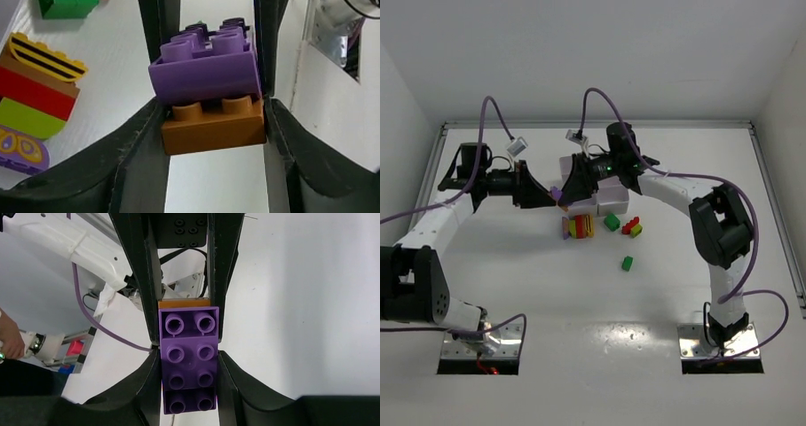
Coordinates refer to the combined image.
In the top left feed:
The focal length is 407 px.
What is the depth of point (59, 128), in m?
0.299
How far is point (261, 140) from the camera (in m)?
0.129
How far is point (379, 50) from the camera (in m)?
0.721
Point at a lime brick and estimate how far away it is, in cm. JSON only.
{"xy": [34, 117], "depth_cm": 29.0}
